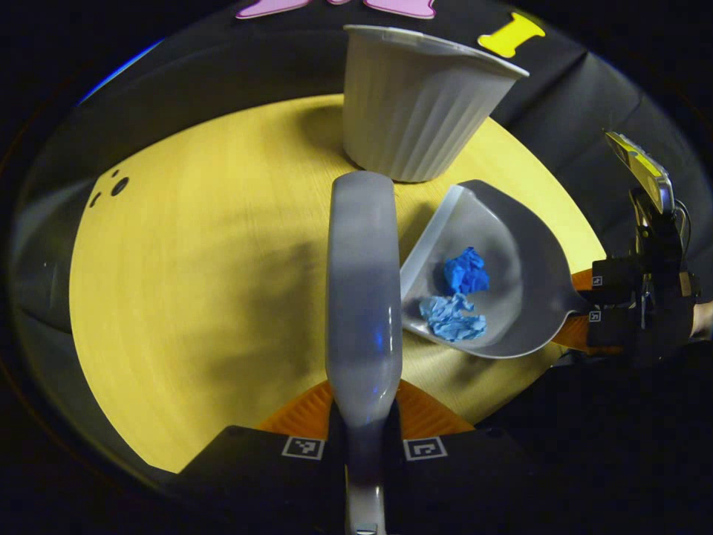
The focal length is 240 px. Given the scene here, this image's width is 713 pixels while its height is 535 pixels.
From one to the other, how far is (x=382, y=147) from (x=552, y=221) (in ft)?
1.149

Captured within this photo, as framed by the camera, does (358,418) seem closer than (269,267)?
Yes

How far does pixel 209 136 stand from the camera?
304mm

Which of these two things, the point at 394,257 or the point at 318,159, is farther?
the point at 318,159

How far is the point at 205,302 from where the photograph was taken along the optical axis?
0.712ft

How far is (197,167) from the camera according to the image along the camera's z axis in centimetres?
27.7

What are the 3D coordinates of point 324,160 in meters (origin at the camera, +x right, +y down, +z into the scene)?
(-0.045, -0.167, 0.296)

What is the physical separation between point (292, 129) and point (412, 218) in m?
0.257

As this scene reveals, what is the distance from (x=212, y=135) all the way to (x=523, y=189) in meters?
0.588

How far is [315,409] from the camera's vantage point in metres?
0.095

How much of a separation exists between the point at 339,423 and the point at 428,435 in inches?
1.58

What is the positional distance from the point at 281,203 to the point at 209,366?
8.85 inches

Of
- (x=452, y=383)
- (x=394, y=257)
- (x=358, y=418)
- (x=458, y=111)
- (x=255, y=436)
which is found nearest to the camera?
(x=255, y=436)

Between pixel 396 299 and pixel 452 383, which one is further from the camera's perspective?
pixel 452 383

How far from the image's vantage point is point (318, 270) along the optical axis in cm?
24.4

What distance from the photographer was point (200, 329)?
20.6 centimetres

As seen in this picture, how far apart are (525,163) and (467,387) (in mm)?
516

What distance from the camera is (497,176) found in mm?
342

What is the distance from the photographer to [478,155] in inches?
13.96

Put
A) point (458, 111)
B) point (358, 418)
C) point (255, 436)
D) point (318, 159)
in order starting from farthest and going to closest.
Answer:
point (318, 159)
point (458, 111)
point (358, 418)
point (255, 436)

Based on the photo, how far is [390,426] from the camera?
3.26 inches

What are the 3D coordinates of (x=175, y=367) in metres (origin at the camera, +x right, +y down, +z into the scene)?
(-0.203, 0.124, 0.185)

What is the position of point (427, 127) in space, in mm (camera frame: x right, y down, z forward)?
(68, -158, 190)
